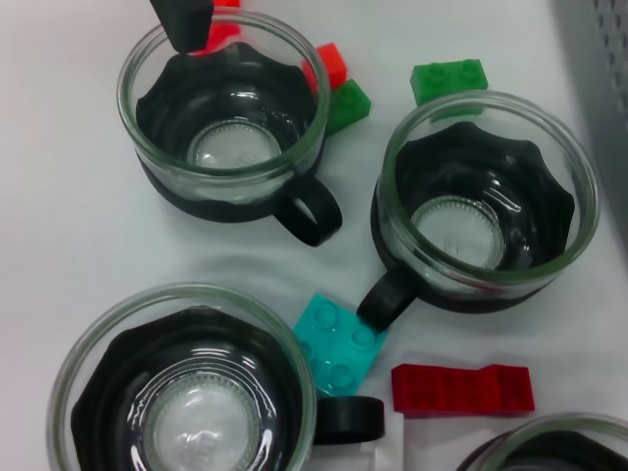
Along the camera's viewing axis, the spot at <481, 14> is 12.1 inches out.
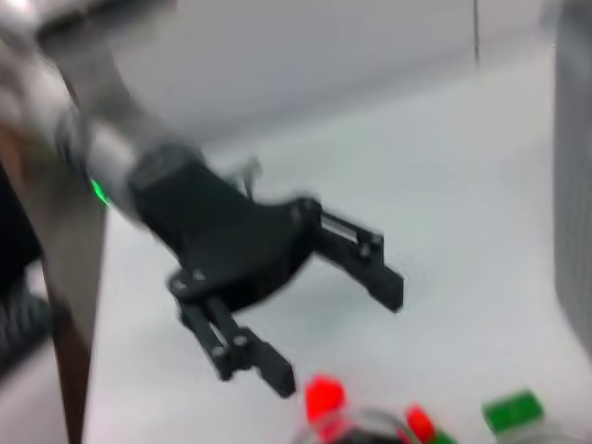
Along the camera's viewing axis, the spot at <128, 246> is 22.8 inches out.
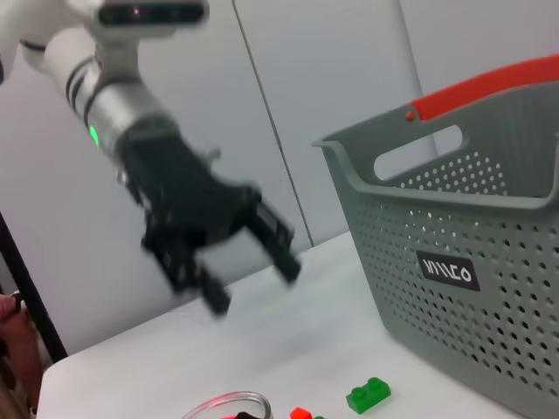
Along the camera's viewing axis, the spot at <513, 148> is 22.0 inches out.
